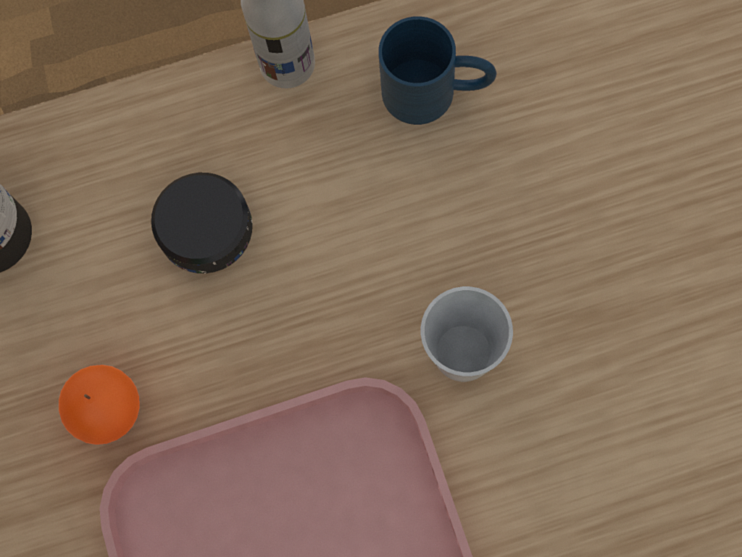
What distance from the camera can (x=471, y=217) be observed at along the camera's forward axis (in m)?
1.007

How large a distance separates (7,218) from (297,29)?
294 mm

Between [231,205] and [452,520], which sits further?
[231,205]

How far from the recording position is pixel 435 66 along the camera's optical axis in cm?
104.6

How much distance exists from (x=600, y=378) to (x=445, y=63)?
314 mm

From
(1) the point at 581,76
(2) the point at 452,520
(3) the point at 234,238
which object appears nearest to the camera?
(2) the point at 452,520

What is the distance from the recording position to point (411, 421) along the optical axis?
0.956 metres

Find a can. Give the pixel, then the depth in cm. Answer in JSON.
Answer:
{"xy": [201, 223], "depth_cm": 98.0}

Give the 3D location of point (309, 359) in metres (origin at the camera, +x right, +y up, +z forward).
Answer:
(-0.053, -0.070, 0.978)

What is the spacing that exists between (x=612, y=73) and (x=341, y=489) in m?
0.449

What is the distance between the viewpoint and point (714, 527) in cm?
92.3

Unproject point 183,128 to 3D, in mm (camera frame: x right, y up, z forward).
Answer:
(-173, 138, 1044)

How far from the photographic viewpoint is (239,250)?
0.990m

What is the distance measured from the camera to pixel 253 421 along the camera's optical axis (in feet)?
3.091

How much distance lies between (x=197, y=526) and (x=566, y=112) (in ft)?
1.603

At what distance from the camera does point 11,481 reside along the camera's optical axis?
37.77 inches

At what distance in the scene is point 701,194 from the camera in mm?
1004

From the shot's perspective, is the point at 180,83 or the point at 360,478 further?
the point at 180,83
